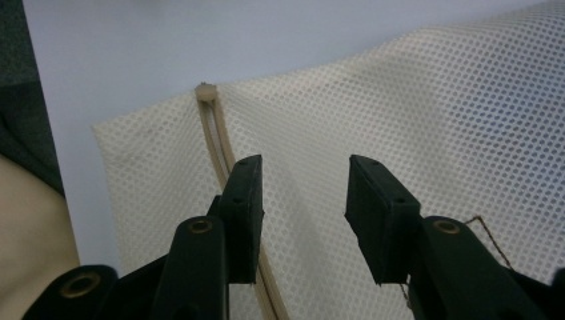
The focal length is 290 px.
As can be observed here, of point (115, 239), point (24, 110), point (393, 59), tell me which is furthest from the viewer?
point (24, 110)

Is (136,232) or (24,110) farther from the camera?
(24,110)

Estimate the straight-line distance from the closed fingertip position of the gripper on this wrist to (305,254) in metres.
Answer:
0.06

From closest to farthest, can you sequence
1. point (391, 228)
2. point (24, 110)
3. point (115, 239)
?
point (391, 228)
point (115, 239)
point (24, 110)

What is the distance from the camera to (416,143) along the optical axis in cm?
18.0

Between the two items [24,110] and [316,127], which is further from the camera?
[24,110]

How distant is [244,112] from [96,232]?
106mm

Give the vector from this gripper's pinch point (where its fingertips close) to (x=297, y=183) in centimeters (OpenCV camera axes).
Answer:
(0.0, 0.7, 5.7)

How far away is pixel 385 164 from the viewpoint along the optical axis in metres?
0.18

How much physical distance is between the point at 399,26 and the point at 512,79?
8.2 centimetres

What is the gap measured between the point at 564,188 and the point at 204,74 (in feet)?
0.72

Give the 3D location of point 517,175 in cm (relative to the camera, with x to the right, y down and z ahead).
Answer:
(13.9, 0.9, 16.9)

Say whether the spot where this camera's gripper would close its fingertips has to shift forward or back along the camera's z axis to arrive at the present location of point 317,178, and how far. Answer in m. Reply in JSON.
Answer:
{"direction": "forward", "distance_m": 0.060}

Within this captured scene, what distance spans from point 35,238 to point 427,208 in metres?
0.25

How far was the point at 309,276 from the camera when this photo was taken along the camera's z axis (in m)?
0.15

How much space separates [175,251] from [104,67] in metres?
0.17

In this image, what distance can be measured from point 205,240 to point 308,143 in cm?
12.2

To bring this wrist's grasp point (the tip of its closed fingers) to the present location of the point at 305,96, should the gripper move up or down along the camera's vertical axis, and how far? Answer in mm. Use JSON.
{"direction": "up", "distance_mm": 47}

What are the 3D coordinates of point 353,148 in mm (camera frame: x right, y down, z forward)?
(44, -7, 180)

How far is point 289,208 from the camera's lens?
0.16 meters

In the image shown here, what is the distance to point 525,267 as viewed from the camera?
0.16 m

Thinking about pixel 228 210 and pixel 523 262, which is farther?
pixel 523 262

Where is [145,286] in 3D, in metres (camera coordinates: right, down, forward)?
(-0.029, 0.027, 0.061)

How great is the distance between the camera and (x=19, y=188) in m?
0.20

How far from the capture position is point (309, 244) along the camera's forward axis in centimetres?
16.0

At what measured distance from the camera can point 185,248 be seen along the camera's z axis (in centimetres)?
6.1

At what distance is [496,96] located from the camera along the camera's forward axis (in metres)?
0.17
